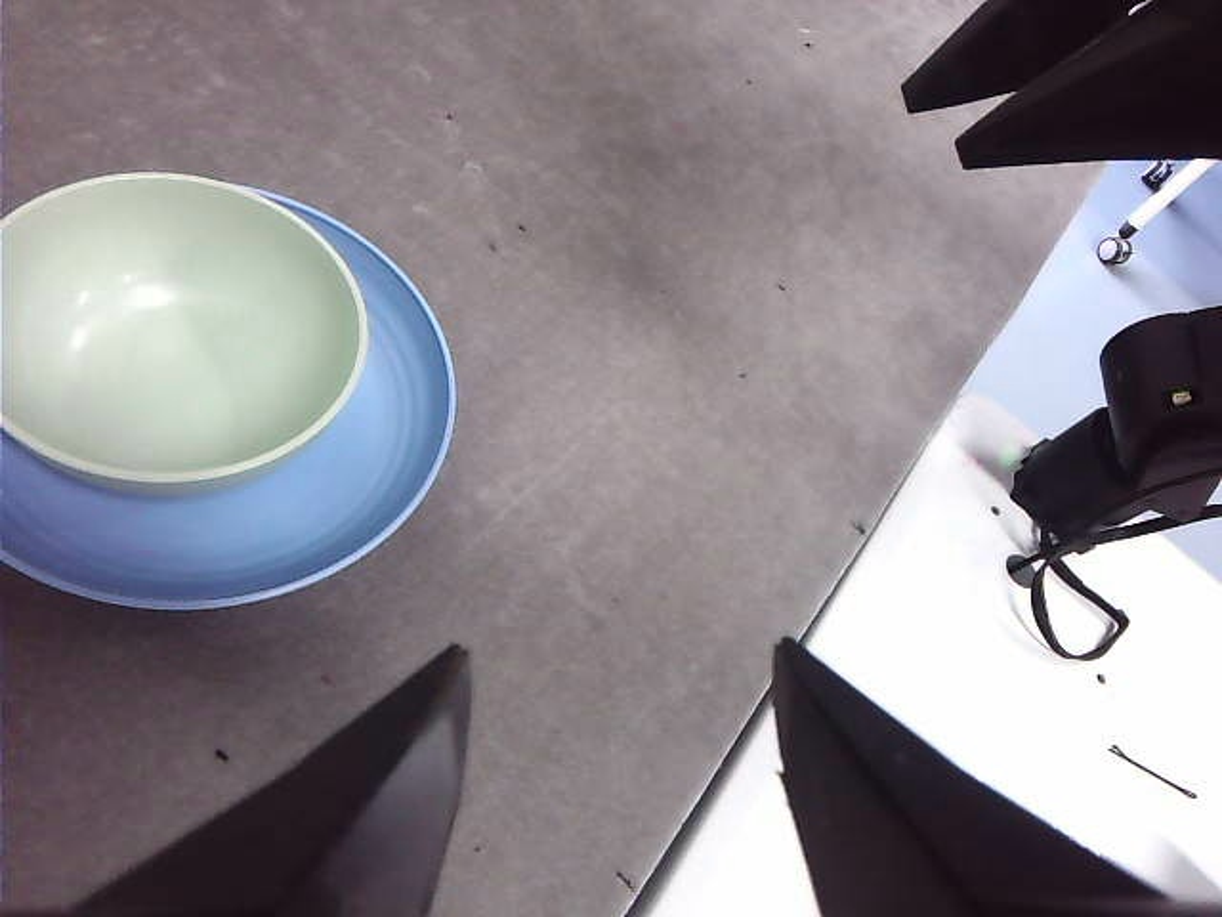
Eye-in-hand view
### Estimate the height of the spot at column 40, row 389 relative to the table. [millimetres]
approx. 43 millimeters

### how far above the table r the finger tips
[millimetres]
approx. 240 millimeters

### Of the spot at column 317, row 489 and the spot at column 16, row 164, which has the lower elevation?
the spot at column 16, row 164

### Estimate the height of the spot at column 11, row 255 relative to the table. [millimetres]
approx. 74 millimeters

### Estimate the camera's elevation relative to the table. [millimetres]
approx. 354 millimeters

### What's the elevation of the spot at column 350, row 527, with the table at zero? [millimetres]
approx. 44 millimeters

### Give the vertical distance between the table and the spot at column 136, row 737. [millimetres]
approx. 0 millimeters

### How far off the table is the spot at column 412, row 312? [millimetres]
approx. 48 millimeters

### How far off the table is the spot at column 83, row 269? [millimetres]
approx. 60 millimeters

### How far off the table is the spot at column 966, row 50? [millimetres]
approx. 218 millimeters

